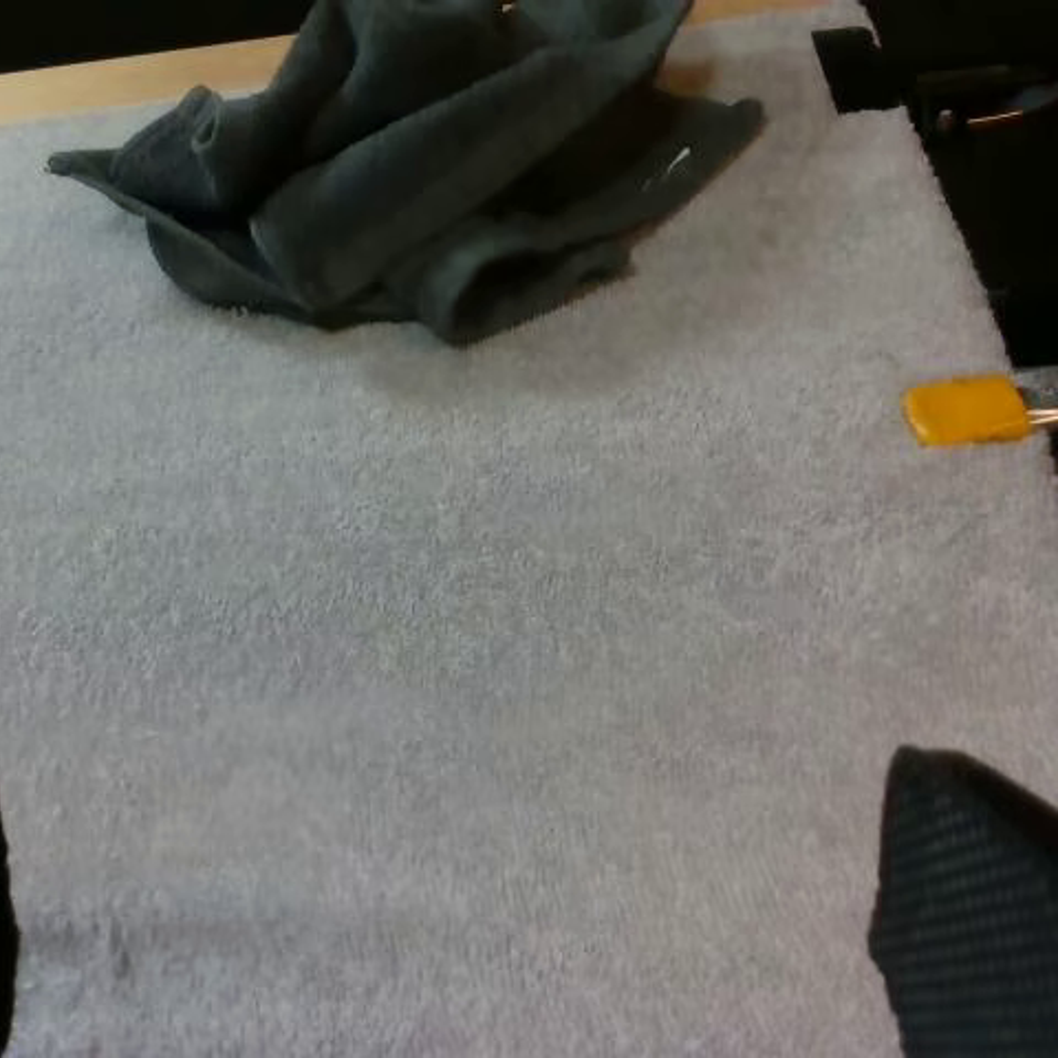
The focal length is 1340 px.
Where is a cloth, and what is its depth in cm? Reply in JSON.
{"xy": [448, 164], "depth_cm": 49.0}
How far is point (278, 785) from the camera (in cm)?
38.6
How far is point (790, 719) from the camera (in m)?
0.373
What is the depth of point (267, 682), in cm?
41.0
